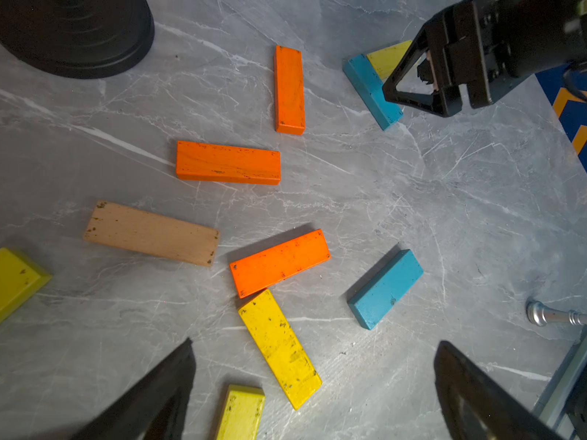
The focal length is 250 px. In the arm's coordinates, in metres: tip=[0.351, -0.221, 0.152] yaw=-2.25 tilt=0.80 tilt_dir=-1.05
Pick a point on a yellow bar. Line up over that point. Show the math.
Yellow bar: pixel (267, 324)
Spot straight below the gripper: (266, 318)
Error right in the picture ≈ 0.001 m
Error up in the picture ≈ -0.004 m
Picture right, in the arm's axes = (cos(yaw), sin(yaw)) = (cos(-2.25), sin(-2.25)) = (-0.628, -0.778)
Picture up, in the arm's axes = (-sin(yaw), cos(yaw)) = (0.778, -0.628)
Move = error right × picture right + error up × picture up = 0.001 × (-0.628, -0.778) + (-0.004) × (0.778, -0.628) = (-0.004, 0.002) m
Target = tip + move = (0.351, -0.221) + (-0.004, 0.002) = (0.347, -0.219) m
Length of the move = √((-0.004)² + 0.002²) = 0.004 m
Lined up before moving (within 0.02 m)? 0.004 < 0.02, so yes
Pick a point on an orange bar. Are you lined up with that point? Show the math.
Orange bar: pixel (274, 264)
Spot straight below the gripper: (266, 318)
Error right in the picture ≈ 0.005 m
Error up in the picture ≈ 0.041 m
Picture right, in the arm's axes = (cos(yaw), sin(yaw)) = (cos(-2.25), sin(-2.25)) = (-0.628, -0.778)
Picture up, in the arm's axes = (-sin(yaw), cos(yaw)) = (0.778, -0.628)
Move = error right × picture right + error up × picture up = 0.005 × (-0.628, -0.778) + 0.041 × (0.778, -0.628) = (0.029, -0.030) m
Target = tip + move = (0.351, -0.221) + (0.029, -0.030) = (0.380, -0.251) m
Length of the move = √(0.029² + (-0.030)²) = 0.042 m
Lined up (within 0.02 m)? 0.042 ≥ 0.02, so no
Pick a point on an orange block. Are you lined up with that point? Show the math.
Orange block: pixel (211, 162)
Spot straight below the gripper: (266, 318)
Error right in the picture ≈ -0.055 m
Error up in the picture ≈ 0.123 m
Picture right, in the arm's axes = (cos(yaw), sin(yaw)) = (cos(-2.25), sin(-2.25)) = (-0.628, -0.778)
Picture up, in the arm's axes = (-sin(yaw), cos(yaw)) = (0.778, -0.628)
Move = error right × picture right + error up × picture up = -0.055 × (-0.628, -0.778) + 0.123 × (0.778, -0.628) = (0.130, -0.034) m
Target = tip + move = (0.351, -0.221) + (0.130, -0.034) = (0.481, -0.255) m
Length of the move = √(0.130² + (-0.034)²) = 0.134 m
Lined up (within 0.02 m)? 0.134 ≥ 0.02, so no
